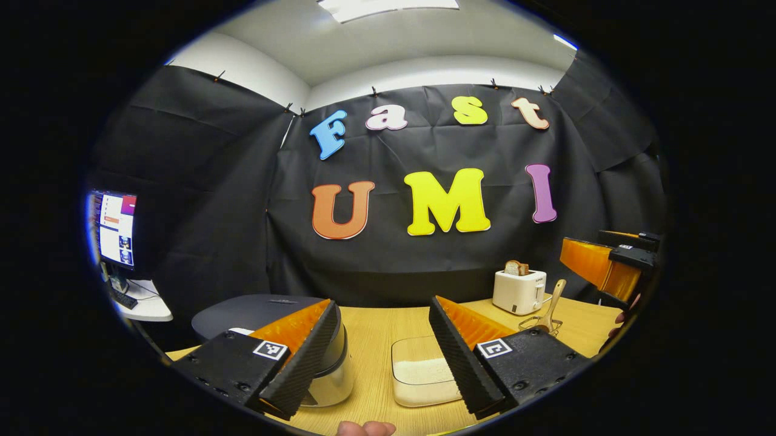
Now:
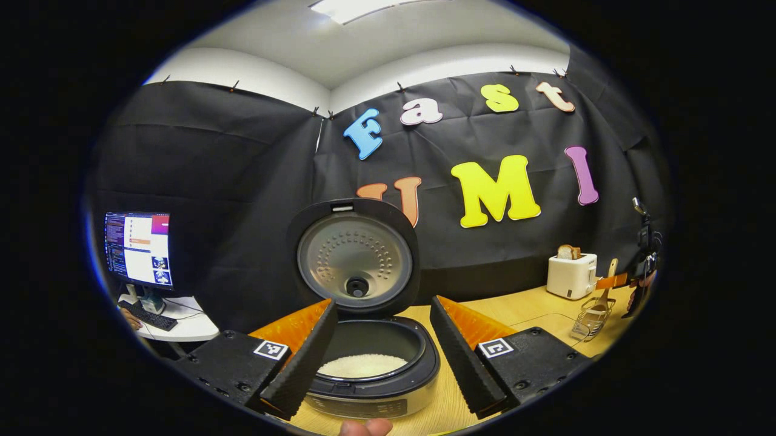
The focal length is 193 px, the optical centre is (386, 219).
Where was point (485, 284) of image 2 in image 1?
[427, 292]
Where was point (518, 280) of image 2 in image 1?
[462, 291]
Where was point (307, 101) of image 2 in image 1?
[283, 97]
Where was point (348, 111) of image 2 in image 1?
[320, 111]
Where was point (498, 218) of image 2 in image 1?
[445, 228]
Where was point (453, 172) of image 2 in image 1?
[406, 180]
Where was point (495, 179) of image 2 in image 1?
[446, 190]
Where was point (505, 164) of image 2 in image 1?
[459, 176]
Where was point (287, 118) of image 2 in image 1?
[259, 112]
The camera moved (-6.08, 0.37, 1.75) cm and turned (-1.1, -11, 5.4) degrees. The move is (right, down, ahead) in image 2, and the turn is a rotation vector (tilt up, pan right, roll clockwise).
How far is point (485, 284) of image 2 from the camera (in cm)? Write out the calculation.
Same point in image 1: (427, 292)
Lens distortion: too large to triangulate
Depth ≈ 64.5 cm
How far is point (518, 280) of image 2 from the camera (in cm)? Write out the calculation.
Same point in image 1: (462, 291)
Lens distortion: too large to triangulate
Depth ≈ 59.9 cm
